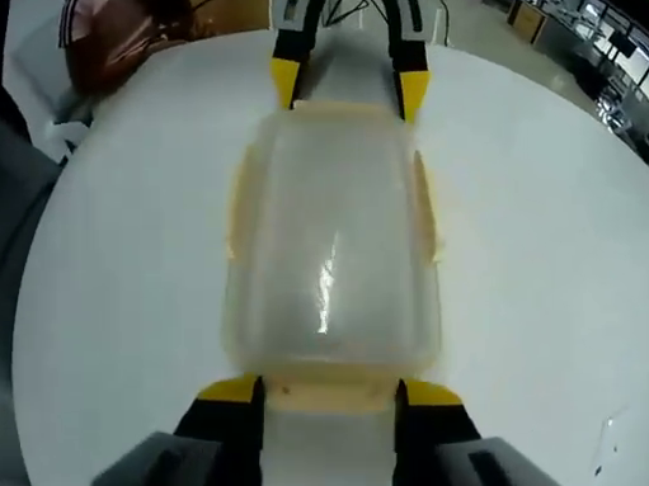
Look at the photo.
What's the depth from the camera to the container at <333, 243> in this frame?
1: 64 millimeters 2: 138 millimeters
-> 2
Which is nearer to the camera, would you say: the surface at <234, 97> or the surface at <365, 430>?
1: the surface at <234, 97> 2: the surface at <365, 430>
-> 2
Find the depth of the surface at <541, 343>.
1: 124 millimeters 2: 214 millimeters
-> 1
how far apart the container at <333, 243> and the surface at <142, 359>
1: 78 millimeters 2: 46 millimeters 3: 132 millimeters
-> 3
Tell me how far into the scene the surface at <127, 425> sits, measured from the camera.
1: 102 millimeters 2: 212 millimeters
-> 1
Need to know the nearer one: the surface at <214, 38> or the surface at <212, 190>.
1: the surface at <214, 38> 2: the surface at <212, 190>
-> 2
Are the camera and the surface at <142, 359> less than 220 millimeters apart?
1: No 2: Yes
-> 2
